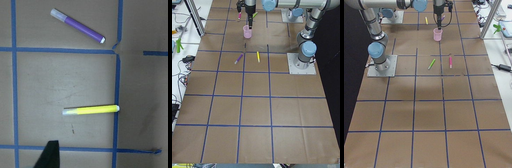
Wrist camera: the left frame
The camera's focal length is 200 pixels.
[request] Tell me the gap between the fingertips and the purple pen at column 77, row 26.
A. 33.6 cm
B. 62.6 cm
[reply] A
